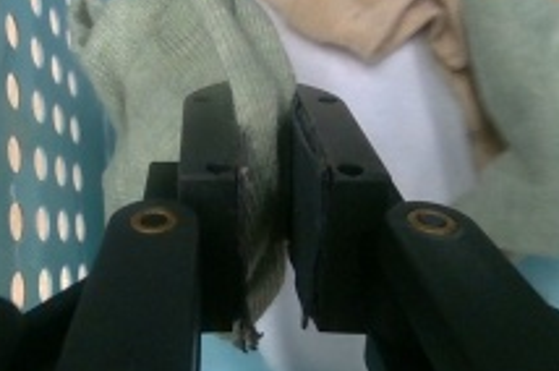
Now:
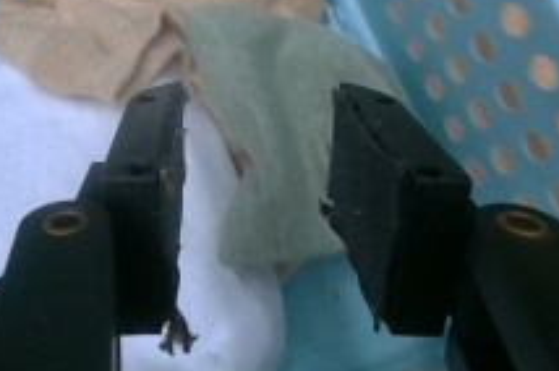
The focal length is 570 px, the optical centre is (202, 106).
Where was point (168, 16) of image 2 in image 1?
out of view
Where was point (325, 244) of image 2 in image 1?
out of view
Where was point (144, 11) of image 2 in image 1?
out of view
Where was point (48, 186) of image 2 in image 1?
hidden
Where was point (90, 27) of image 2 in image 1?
out of view
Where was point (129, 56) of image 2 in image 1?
[390, 13]
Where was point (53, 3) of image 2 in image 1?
out of view
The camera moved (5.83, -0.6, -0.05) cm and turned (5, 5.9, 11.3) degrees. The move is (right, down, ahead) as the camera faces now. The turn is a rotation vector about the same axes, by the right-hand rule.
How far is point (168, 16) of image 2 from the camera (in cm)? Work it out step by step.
Same point in image 1: out of view, so can't triangulate
Estimated depth: about 19.2 cm
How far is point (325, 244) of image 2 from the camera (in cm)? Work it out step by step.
Same point in image 1: out of view, so can't triangulate
Estimated depth: about 16.0 cm
